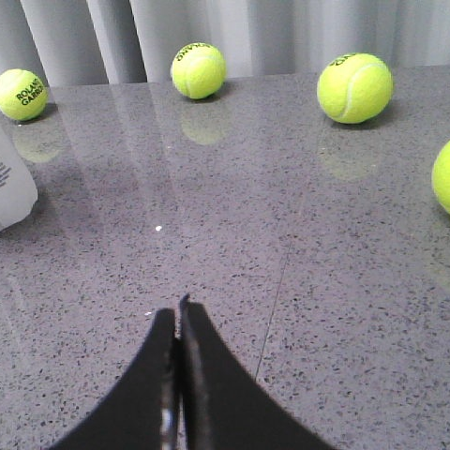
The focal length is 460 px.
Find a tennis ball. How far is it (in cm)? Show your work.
Position in the image: (355, 86)
Opposite edges: (355, 53), (355, 123)
Size in the image = 123 − 53 = 70 px
Physical size ≈ 6.3 cm
Depth = focal length × physical size / size in the image = 460 × 6.3 / 70 = 41.4 cm
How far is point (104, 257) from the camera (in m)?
0.363
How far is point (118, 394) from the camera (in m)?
0.076
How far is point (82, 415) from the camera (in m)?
0.254
